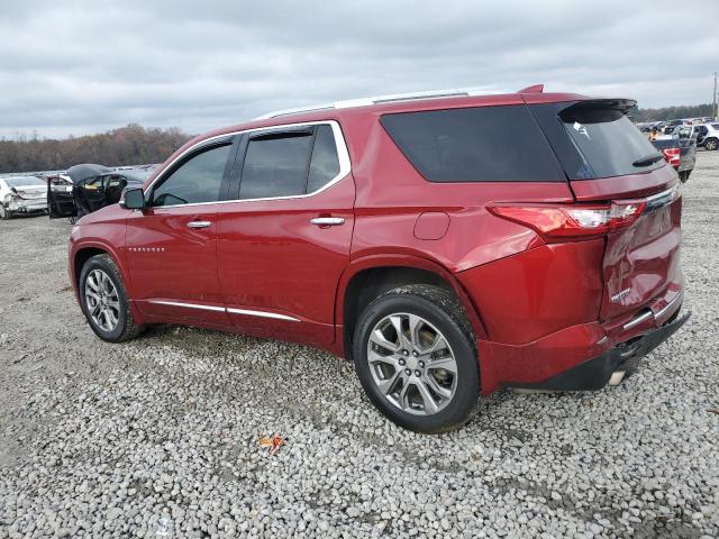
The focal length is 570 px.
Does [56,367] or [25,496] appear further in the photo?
[56,367]

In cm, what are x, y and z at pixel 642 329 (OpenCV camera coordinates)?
(139, 30, 279)

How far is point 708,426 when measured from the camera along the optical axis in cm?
300

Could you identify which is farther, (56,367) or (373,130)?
(56,367)

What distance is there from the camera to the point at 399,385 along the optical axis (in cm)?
315

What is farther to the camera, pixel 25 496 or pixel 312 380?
pixel 312 380

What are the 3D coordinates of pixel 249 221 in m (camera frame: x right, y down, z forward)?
(-0.71, -0.31, 3.64)

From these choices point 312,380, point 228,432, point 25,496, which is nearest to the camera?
point 25,496

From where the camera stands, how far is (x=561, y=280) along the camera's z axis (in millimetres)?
2521

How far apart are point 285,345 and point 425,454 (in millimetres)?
1917

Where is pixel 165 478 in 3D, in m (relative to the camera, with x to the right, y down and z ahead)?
(-0.97, 1.05, 2.84)

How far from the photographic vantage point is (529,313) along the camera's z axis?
8.55 ft

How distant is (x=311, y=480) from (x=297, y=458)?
0.70 ft

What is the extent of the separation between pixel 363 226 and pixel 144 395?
1.97 metres

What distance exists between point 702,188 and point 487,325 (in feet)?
49.9

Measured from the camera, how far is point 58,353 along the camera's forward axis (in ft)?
15.7

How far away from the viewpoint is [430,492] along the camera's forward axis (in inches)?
103

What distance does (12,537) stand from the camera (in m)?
2.47

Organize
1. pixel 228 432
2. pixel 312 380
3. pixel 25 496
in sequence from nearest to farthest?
pixel 25 496 → pixel 228 432 → pixel 312 380

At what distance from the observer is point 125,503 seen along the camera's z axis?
2.66 metres

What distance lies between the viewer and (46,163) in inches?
2731

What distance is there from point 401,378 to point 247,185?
64.8 inches

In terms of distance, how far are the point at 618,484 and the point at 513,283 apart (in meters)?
1.03
